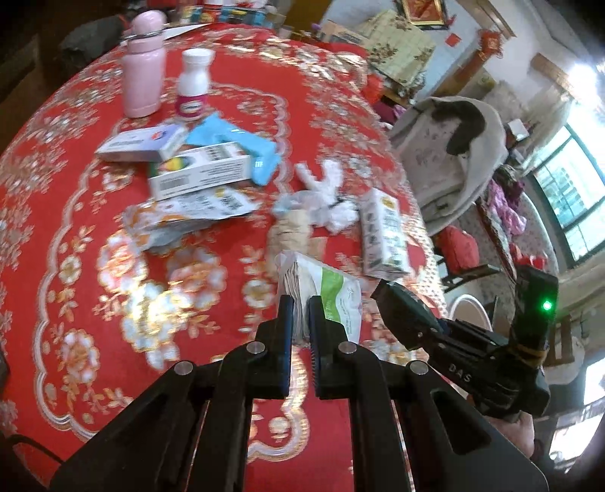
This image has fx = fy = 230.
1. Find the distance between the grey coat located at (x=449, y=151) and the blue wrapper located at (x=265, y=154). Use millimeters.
Best guess: 708 millimetres.
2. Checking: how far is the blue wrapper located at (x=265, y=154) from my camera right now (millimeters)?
It's about 272 millimetres away.
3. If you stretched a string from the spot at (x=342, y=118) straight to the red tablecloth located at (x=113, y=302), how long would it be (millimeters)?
Just about 526 millimetres.
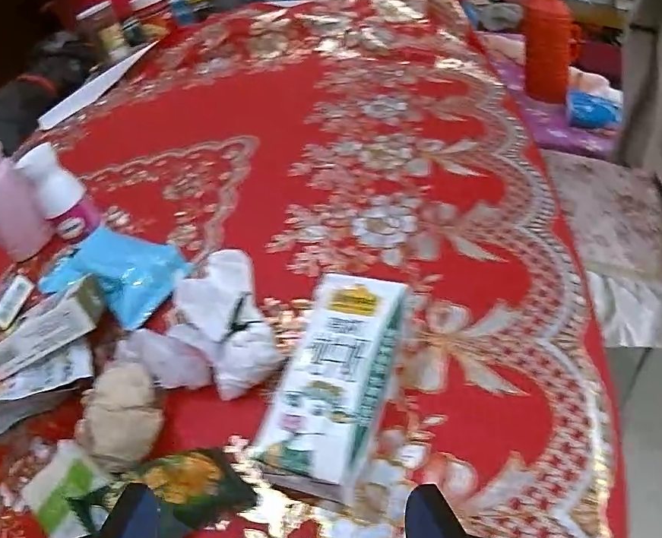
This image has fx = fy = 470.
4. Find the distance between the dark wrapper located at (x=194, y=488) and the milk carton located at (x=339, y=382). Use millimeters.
Best guess: 91 millimetres.
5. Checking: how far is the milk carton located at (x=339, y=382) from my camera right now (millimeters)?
It's about 218 millimetres away.
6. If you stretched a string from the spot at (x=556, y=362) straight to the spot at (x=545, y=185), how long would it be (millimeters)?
Just about 179 millimetres.
